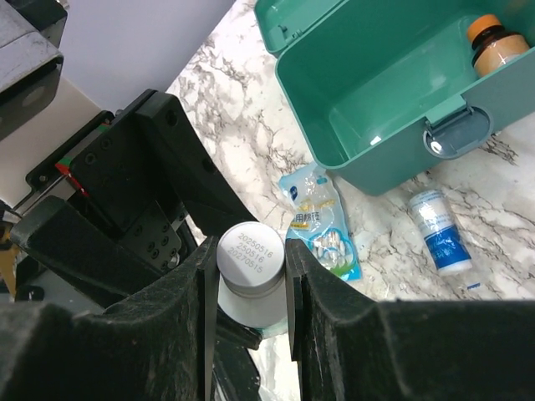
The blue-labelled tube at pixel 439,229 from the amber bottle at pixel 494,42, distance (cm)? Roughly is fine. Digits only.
18
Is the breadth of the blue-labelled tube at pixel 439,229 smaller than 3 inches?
Yes
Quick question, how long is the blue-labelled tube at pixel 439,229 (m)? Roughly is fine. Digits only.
0.08
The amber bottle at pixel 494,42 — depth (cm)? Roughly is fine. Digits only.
31
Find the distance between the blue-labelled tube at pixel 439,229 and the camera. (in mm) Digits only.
311
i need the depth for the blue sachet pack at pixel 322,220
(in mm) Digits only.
393
